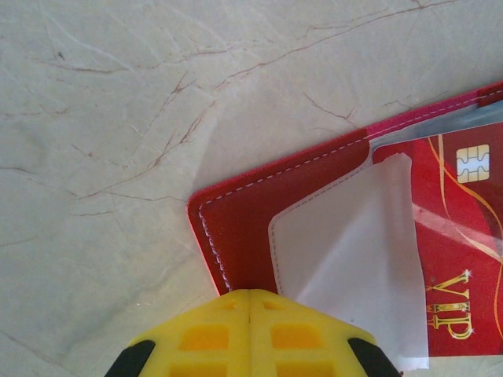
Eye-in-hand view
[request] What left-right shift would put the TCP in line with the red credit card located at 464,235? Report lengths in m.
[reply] right: 0.070 metres
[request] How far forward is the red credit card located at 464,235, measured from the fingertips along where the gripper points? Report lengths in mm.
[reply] 15 millimetres
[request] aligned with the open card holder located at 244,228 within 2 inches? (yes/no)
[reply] yes
